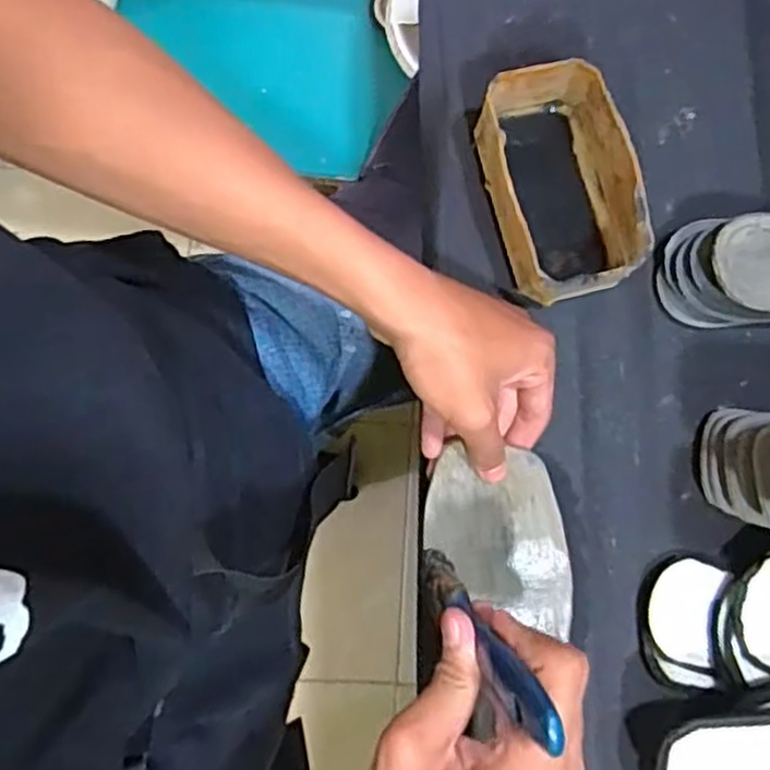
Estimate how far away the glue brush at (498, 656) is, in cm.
35.3
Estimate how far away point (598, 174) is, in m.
0.429
